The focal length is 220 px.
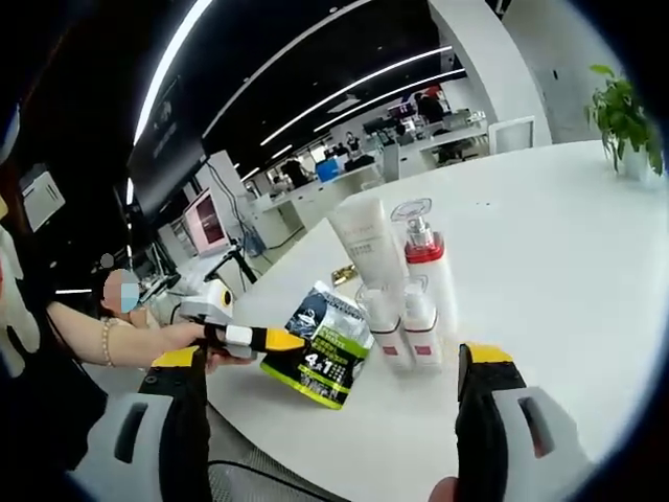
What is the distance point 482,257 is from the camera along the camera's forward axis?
312 mm

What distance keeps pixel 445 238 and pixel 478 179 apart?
1.311 feet

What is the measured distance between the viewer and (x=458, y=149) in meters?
2.676

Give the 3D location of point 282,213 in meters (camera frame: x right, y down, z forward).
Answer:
(-0.904, -0.701, 4.000)

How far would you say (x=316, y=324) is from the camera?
285 millimetres

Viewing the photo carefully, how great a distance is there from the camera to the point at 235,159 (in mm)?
4650

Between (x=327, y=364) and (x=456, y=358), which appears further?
(x=327, y=364)

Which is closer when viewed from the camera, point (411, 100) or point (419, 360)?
point (419, 360)

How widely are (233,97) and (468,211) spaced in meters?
3.614

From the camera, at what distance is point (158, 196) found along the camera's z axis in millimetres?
681

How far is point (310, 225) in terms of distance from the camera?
10.542 ft

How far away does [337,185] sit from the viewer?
2752 millimetres

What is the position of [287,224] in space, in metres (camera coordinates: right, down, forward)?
(-0.819, -0.514, 4.095)

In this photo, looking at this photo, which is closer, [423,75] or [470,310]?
[470,310]

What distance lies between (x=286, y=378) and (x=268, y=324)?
23.2 cm

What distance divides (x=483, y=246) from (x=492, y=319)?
0.172 m

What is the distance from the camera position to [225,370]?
0.359 metres
